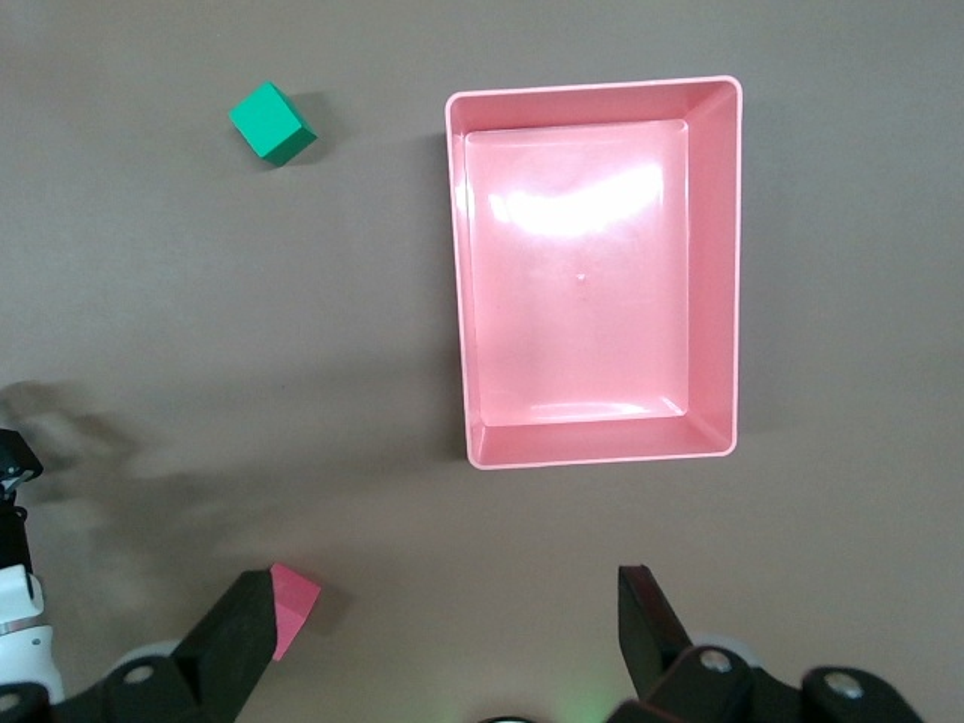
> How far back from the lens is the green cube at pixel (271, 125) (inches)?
20.6 inches, roughly.
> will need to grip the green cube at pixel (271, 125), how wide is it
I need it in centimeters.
Close to 5.4 centimeters.
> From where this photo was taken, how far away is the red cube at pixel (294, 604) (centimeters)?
Roughly 61.3 centimeters.
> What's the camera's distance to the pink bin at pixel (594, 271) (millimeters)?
The camera is 590 millimeters from the pink bin at pixel (594, 271).
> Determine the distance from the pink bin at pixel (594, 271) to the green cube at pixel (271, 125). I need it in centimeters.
They're about 33.3 centimeters apart.
